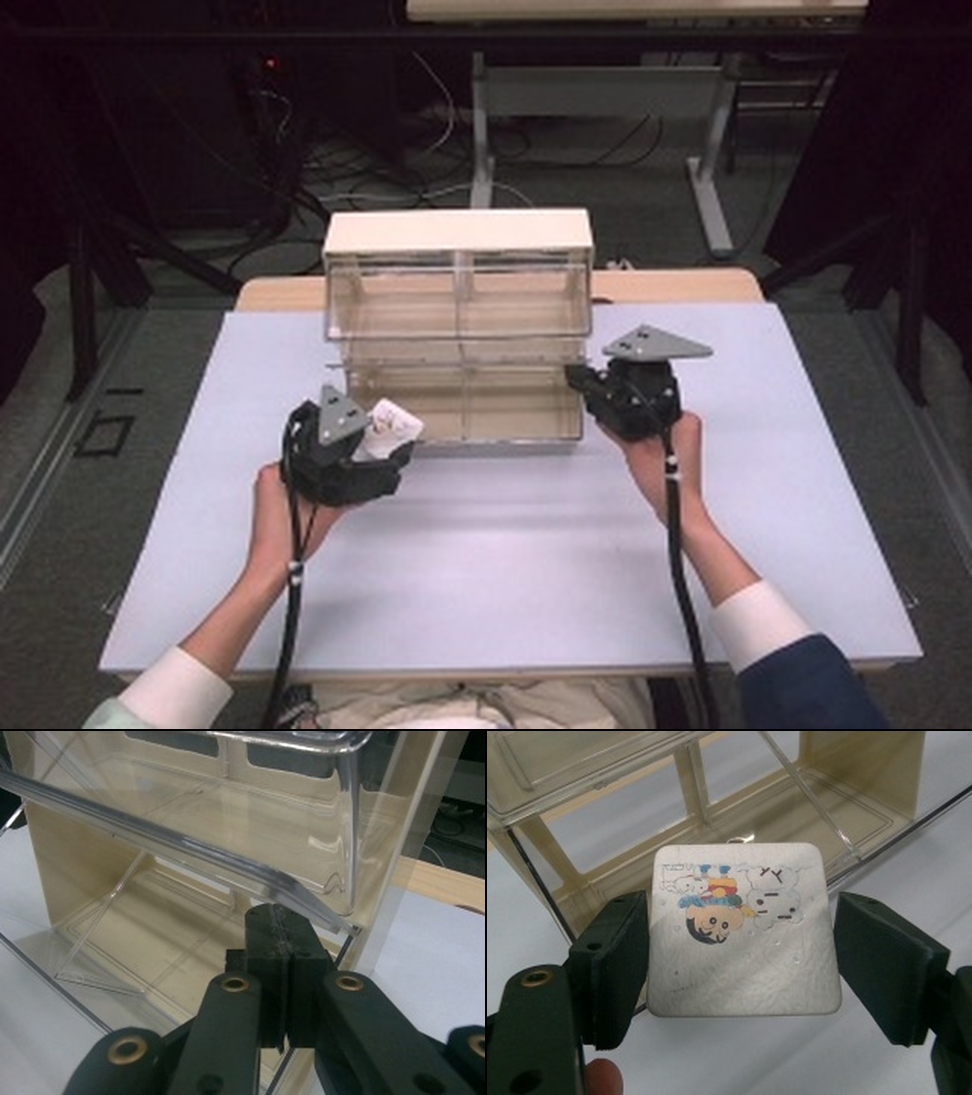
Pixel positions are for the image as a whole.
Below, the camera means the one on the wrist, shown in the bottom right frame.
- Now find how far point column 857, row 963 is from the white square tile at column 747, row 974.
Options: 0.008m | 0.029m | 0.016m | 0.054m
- 0.029m
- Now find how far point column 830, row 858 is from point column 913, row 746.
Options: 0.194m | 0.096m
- 0.096m
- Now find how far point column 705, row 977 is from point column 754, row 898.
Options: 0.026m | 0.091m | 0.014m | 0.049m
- 0.026m
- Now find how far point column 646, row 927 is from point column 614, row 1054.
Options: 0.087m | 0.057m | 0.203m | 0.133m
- 0.133m
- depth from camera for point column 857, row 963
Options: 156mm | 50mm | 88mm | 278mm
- 88mm
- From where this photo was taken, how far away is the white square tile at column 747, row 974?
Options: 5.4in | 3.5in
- 3.5in
